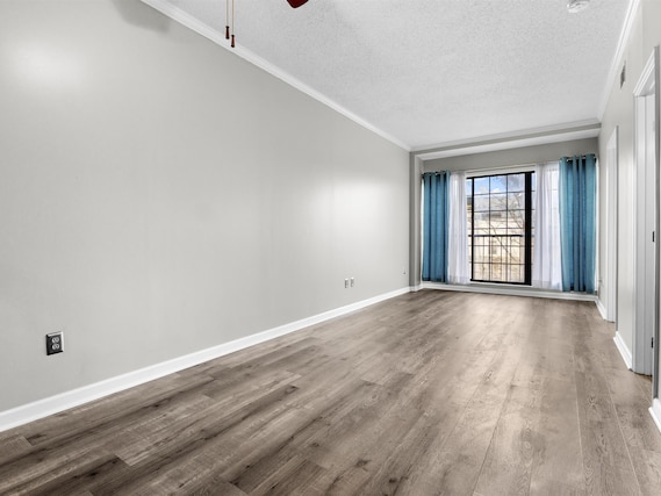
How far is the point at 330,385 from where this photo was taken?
2475 millimetres

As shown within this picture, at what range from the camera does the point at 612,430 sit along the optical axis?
6.16 ft

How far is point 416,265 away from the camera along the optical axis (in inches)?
273

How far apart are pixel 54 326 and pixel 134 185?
1.00m

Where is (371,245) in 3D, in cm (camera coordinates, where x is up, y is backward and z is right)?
(4, -548, 62)

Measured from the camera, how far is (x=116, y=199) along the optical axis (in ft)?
7.70

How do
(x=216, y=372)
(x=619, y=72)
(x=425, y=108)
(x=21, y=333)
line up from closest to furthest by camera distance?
1. (x=21, y=333)
2. (x=216, y=372)
3. (x=619, y=72)
4. (x=425, y=108)

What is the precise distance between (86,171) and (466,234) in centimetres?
615

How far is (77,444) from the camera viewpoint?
5.76 feet

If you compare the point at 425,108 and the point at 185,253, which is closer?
the point at 185,253

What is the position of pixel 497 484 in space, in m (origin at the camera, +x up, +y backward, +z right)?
(-0.96, -1.46, 0.67)

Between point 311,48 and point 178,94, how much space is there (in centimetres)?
131

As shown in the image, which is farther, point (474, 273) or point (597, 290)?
point (474, 273)

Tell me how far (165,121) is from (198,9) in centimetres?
89

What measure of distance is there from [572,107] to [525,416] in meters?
4.40

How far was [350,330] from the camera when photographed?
3906mm

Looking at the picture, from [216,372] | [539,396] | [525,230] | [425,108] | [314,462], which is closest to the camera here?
[314,462]

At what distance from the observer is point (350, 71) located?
3720 millimetres

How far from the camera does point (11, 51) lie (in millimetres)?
1898

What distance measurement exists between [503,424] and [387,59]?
10.5 ft

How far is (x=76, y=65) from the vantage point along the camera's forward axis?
215 cm

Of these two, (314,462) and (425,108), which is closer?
(314,462)

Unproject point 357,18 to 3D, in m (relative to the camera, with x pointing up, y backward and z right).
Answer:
(1.80, -2.81, 0.21)
